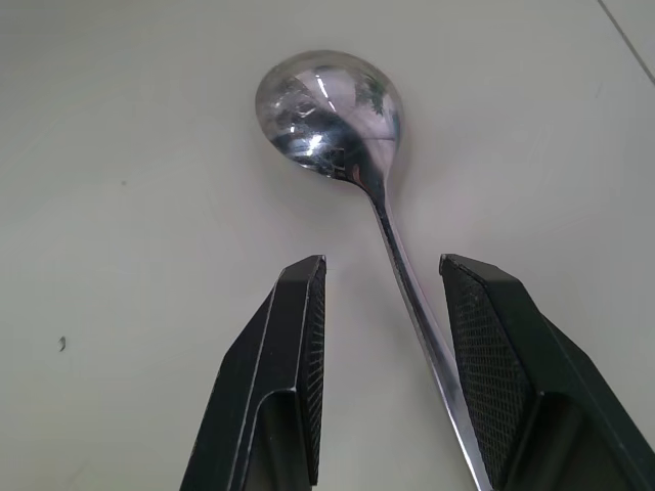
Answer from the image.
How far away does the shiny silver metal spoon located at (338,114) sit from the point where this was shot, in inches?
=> That's 4.8in.
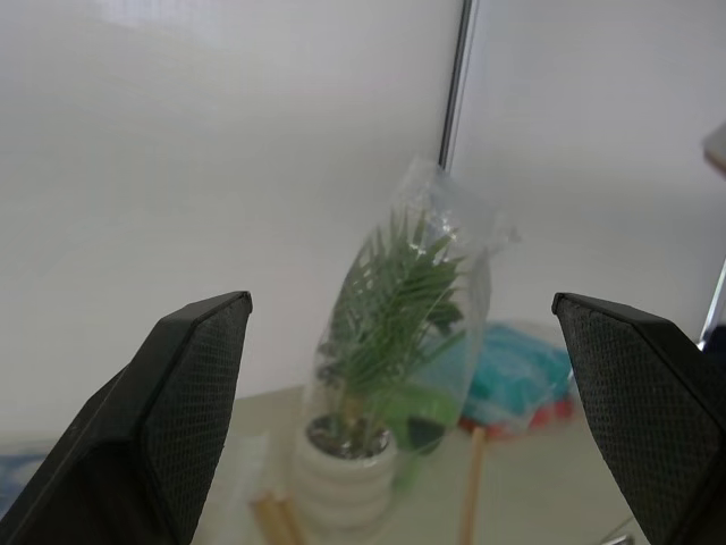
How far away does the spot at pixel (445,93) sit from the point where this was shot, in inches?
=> That's 32.0in.
